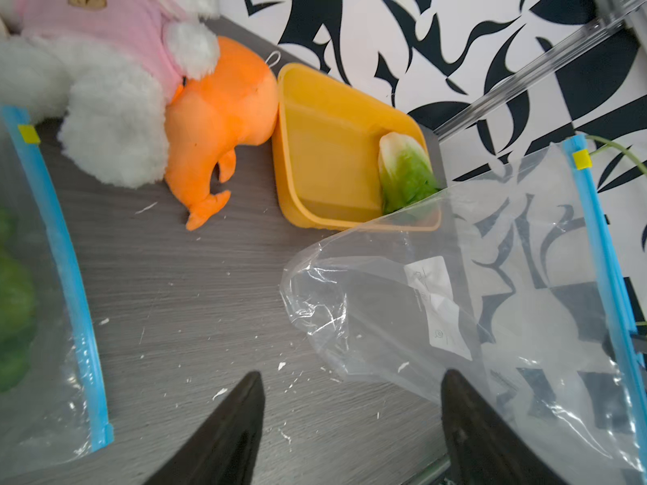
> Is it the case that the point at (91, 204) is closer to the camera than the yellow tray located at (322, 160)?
Yes
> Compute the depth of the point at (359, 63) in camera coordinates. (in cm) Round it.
The camera is 56 centimeters from the point at (359, 63).
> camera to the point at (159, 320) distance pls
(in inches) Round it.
About 12 inches from the camera.
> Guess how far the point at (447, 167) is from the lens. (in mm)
Somewhere near 798 millimeters.
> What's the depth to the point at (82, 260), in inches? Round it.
The camera is 11 inches from the point at (82, 260).
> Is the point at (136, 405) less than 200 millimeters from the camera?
No
